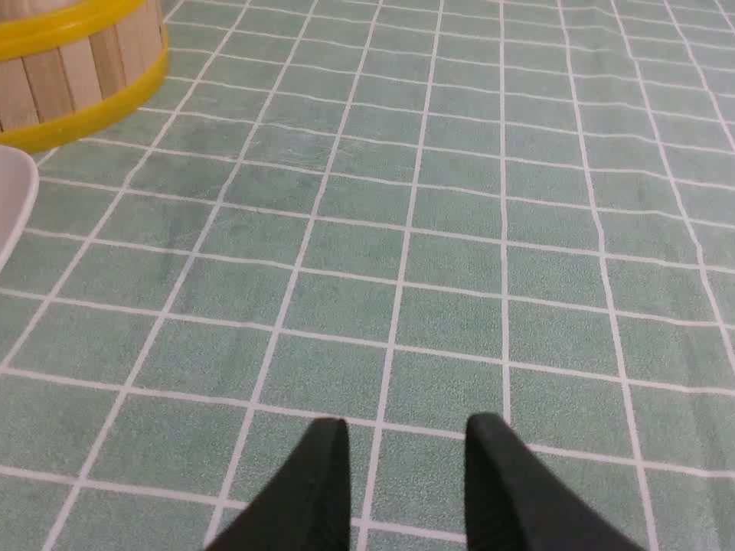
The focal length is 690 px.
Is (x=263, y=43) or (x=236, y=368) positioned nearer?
(x=236, y=368)

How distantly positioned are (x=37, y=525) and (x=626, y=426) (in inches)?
8.43

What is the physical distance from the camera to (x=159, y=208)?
1.153 feet

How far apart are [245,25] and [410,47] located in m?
0.12

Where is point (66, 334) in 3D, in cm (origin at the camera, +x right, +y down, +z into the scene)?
(-12.3, 2.4, 28.6)

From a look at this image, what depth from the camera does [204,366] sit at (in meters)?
0.28

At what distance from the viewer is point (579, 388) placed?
0.932ft

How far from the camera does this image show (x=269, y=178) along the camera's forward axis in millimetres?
379

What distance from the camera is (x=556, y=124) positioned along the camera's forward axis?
0.45 meters

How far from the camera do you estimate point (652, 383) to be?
0.29m

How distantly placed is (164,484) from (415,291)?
0.14 meters

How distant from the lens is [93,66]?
377mm

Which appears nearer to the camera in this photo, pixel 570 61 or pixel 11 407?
pixel 11 407

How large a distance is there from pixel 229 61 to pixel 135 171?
14.0cm

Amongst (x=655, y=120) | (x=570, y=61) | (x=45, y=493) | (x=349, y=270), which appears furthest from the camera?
(x=570, y=61)

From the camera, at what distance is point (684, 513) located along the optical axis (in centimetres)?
24.4

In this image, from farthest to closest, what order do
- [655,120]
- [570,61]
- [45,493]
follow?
[570,61] → [655,120] → [45,493]

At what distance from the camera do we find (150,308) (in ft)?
0.98

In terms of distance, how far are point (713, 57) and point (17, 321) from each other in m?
0.53

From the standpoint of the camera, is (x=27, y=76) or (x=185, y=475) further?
(x=27, y=76)

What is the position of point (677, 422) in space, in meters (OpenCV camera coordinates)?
(0.123, 0.058, 0.274)

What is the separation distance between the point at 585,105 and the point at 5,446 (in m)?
0.40

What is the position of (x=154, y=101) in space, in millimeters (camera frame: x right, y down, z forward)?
(-129, -106, 428)
